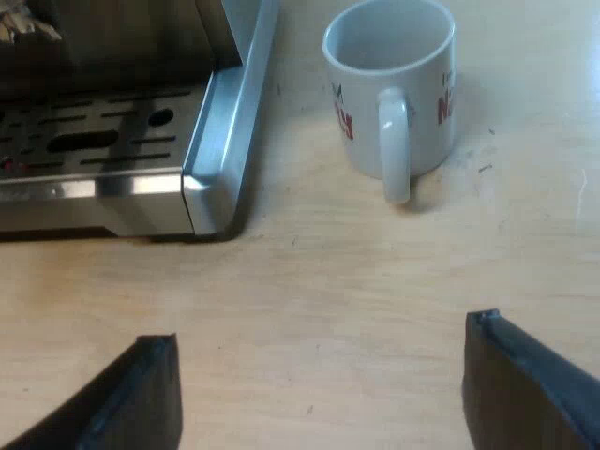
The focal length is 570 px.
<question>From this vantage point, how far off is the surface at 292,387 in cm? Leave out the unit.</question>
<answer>32.7</answer>
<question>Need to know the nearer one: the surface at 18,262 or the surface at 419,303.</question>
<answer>surface at 419,303</answer>
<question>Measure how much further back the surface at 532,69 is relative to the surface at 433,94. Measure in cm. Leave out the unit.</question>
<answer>9.7</answer>
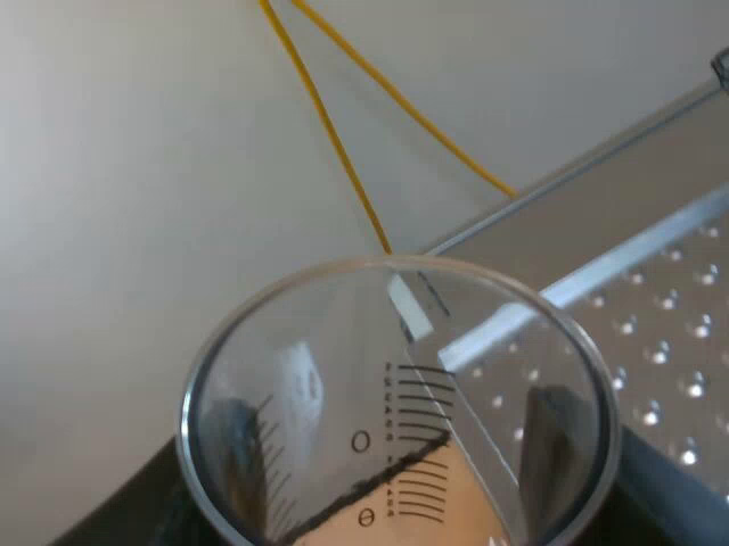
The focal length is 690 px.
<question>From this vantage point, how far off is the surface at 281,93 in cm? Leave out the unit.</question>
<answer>87.5</answer>
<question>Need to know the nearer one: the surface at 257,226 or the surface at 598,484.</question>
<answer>surface at 598,484</answer>
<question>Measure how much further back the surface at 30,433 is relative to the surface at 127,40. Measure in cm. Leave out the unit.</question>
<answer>21.2</answer>
